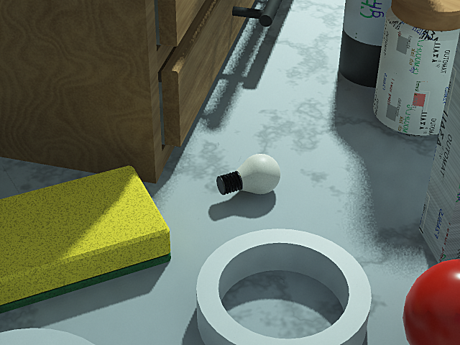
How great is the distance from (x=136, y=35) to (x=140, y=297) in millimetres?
163

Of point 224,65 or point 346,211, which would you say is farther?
point 224,65

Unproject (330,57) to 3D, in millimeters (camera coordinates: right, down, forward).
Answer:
(89, -102, 731)

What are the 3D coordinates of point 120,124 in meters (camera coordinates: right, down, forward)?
(-0.075, -0.033, 0.565)

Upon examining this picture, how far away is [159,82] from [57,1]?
9.1cm

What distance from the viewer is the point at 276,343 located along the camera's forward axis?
17.62 inches

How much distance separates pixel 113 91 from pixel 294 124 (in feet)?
0.536

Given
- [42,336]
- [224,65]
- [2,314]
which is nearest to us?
[42,336]

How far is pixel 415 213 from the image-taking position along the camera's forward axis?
22.36 inches

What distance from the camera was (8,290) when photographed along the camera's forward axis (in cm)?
48.4

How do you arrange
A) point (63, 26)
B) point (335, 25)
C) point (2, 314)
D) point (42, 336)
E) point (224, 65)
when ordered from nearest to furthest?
point (42, 336)
point (2, 314)
point (63, 26)
point (224, 65)
point (335, 25)

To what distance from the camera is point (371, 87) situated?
2.273 ft

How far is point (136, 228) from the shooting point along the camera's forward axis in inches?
20.17

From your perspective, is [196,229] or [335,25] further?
[335,25]

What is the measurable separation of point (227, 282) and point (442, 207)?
141 mm

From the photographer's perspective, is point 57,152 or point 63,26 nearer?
point 63,26

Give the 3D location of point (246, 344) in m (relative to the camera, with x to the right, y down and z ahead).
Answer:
(0.009, 0.093, 0.447)

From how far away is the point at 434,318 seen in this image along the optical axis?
42.9cm

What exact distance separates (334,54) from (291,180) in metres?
0.184

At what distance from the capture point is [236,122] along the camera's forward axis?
651mm

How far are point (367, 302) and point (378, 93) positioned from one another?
21.8 centimetres

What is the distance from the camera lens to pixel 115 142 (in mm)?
577

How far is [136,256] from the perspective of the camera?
513mm
